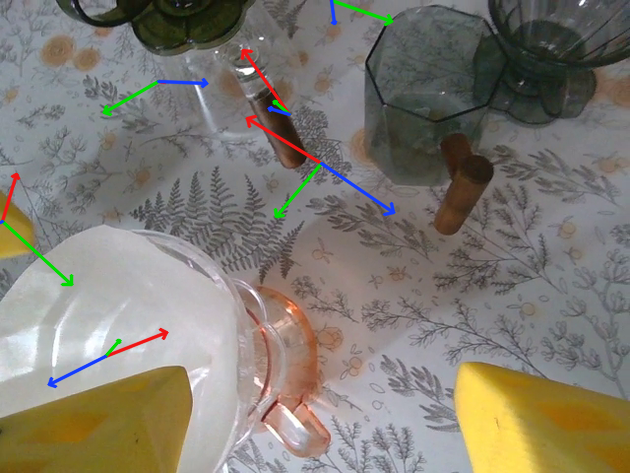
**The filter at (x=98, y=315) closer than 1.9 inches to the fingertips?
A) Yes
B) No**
B) No

